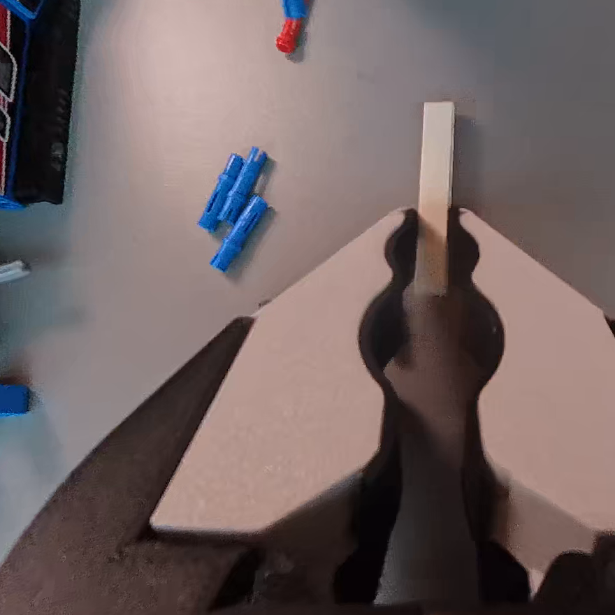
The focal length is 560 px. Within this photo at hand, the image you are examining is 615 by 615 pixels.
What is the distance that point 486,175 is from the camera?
14.8cm

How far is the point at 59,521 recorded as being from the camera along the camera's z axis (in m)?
0.07

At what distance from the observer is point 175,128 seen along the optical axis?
0.19m

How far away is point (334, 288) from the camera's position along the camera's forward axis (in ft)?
0.34

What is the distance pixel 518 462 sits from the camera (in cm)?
6.9

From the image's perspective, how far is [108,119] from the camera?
20.0 cm
